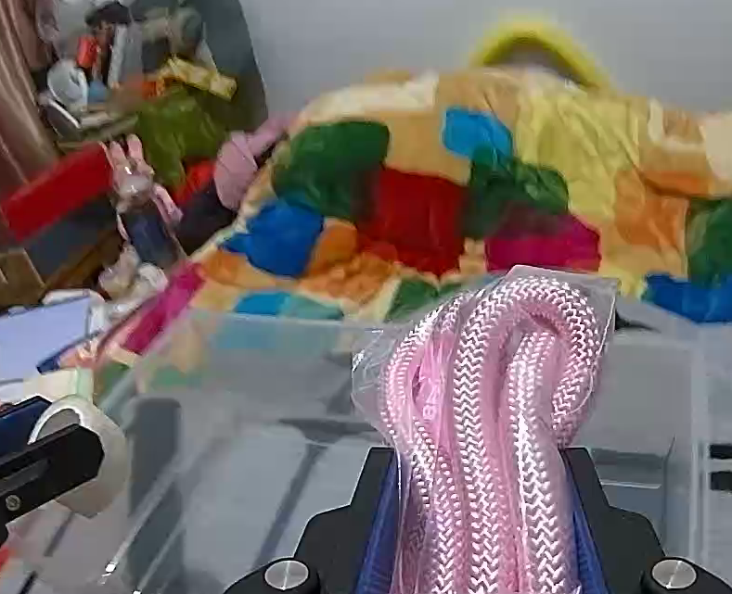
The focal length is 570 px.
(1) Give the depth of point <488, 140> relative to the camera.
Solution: 72.1 cm.
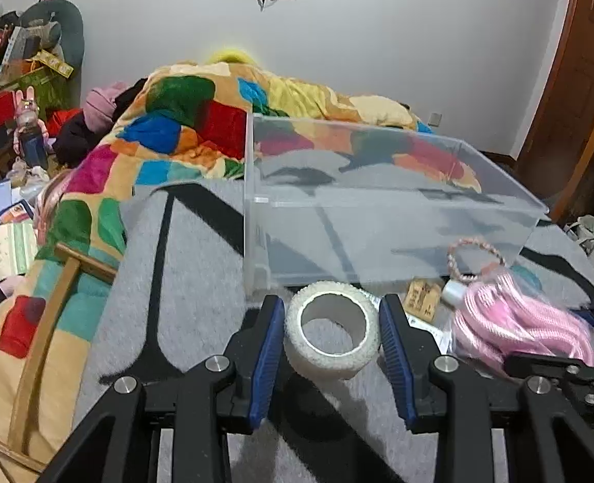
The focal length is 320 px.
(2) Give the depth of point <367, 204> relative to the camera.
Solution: 18.5 cm.
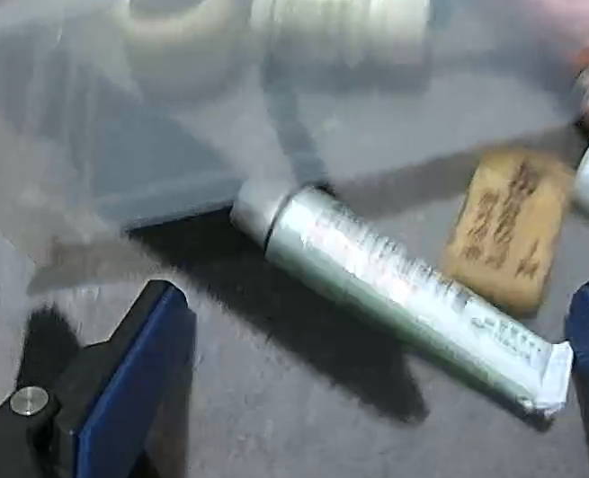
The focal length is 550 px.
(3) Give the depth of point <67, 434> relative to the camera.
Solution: 7.4 cm.
